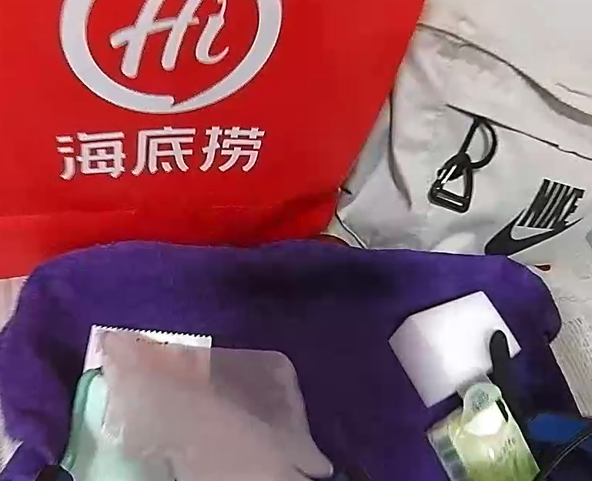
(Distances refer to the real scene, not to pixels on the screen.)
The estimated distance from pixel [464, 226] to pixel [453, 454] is sixteen centimetres.
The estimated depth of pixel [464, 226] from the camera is thirty-two centimetres.
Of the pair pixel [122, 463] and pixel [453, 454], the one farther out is pixel [453, 454].
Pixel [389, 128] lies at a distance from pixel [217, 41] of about fifteen centimetres.
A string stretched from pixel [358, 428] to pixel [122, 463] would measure fourteen centimetres.
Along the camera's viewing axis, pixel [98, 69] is seventeen centimetres out.
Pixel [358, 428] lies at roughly twenty-five centimetres from the camera.
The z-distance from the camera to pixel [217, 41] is eighteen centimetres.
